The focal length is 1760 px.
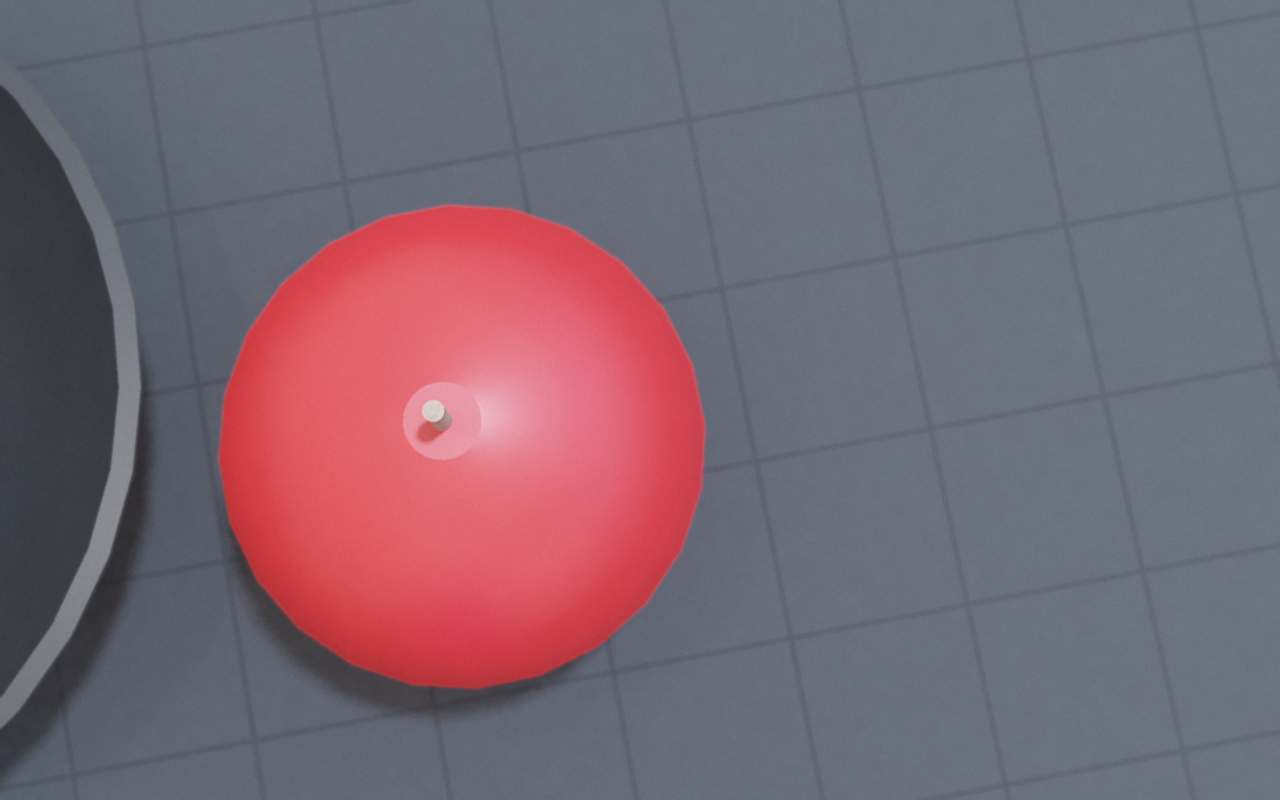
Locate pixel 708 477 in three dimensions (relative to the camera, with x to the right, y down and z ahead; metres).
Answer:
(0.011, 0.012, 0.276)

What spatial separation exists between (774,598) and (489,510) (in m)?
0.073

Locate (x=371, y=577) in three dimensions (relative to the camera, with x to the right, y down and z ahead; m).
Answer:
(-0.033, 0.022, 0.218)

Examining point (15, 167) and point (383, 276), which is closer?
point (383, 276)

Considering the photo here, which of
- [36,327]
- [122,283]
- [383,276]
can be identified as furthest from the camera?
[36,327]

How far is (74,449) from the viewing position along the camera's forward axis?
257 millimetres

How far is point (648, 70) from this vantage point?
11.19 inches

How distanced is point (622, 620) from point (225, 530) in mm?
73

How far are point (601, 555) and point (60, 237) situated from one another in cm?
9.7

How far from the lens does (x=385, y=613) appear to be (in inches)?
8.69

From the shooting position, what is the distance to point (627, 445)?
0.222 m

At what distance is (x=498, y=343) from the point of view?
0.714 ft

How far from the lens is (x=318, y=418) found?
8.56 inches

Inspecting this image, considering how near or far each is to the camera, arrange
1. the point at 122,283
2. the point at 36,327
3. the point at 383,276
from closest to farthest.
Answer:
1. the point at 383,276
2. the point at 122,283
3. the point at 36,327

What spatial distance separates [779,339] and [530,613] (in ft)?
0.251

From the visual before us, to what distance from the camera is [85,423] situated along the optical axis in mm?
256

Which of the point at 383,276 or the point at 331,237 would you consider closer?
the point at 383,276

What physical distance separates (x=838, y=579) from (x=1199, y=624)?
0.186 ft

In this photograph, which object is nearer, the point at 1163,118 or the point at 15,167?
the point at 15,167

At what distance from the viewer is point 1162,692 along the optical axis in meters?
0.272

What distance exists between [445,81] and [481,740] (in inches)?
4.13

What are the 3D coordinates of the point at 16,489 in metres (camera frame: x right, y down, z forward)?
(-0.094, 0.014, 0.266)

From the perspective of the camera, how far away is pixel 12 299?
0.269 meters
